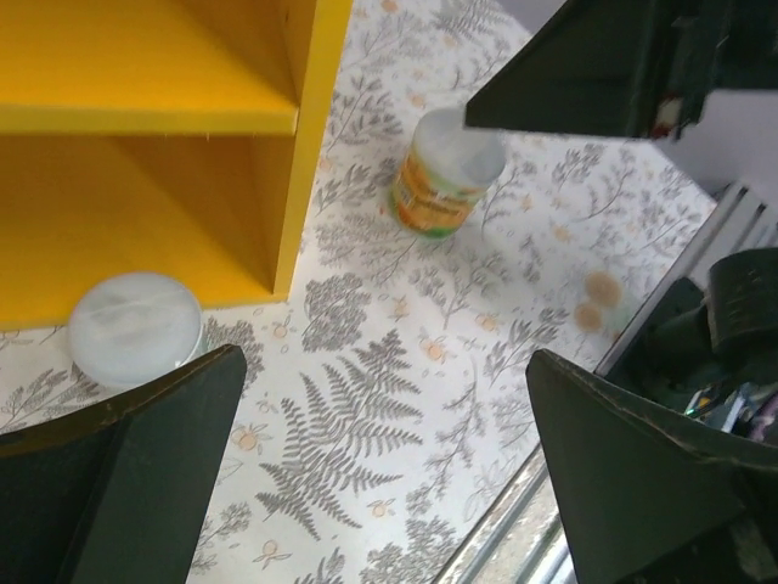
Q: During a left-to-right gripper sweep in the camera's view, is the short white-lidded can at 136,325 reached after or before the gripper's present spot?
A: before
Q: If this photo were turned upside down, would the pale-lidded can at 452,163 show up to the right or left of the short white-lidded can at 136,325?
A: left
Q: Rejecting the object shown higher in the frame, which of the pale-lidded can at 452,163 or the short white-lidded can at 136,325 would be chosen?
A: the short white-lidded can
